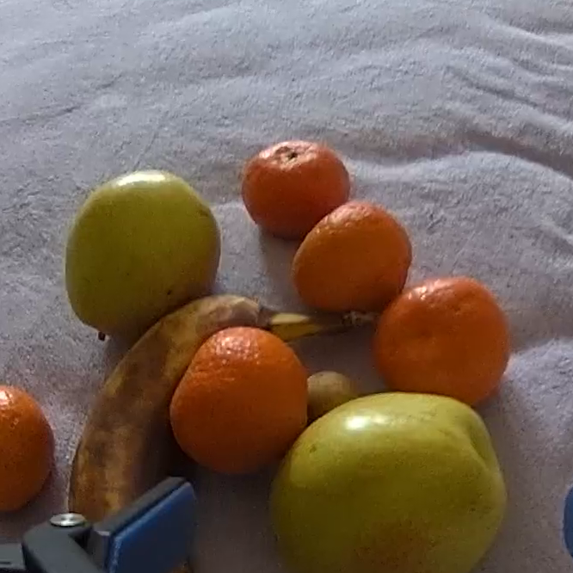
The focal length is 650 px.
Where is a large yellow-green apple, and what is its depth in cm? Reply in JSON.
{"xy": [389, 495], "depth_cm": 16.2}
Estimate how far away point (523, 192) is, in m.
0.292
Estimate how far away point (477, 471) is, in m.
0.167
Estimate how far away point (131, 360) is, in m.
0.217
